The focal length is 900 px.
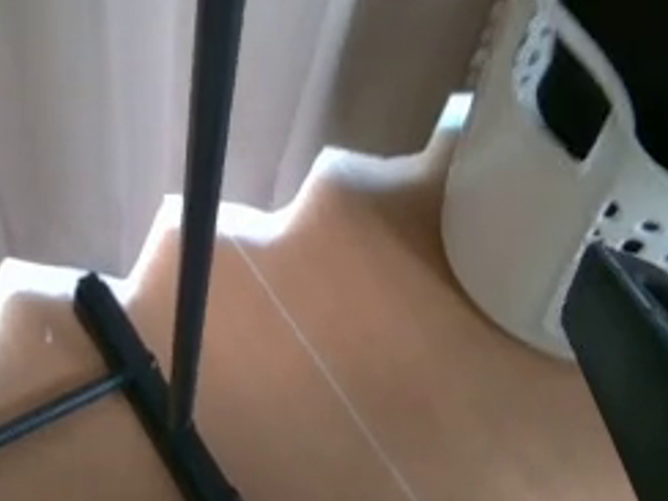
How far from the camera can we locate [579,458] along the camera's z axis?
94.0 cm

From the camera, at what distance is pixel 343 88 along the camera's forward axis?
997 mm

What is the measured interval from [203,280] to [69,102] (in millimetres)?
212

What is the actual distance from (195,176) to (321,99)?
0.460 m

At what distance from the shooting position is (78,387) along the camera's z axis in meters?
0.878

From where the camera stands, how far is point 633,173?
2.351ft

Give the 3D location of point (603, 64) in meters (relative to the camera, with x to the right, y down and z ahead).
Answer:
(0.184, -0.129, 0.681)

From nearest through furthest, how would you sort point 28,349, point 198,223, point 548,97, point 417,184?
1. point 198,223
2. point 548,97
3. point 28,349
4. point 417,184

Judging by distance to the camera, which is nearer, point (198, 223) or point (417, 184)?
point (198, 223)

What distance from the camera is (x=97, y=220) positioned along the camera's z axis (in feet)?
2.758

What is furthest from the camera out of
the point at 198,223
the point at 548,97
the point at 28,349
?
the point at 28,349

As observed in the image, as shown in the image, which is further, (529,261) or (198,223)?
(529,261)

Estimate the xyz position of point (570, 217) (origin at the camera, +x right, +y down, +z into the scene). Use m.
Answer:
(0.195, -0.026, 0.807)

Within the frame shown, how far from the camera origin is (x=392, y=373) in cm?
95.7

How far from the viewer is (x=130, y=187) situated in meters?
0.836

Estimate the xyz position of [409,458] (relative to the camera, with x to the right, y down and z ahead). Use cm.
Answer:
(7.1, 20.7, 90.3)

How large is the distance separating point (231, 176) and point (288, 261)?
12.0cm

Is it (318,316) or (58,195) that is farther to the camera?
(318,316)

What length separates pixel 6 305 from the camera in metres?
0.915

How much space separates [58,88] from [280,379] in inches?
15.16

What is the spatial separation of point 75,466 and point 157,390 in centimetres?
10.9

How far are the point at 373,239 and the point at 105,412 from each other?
1.220ft

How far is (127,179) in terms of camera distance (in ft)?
2.673
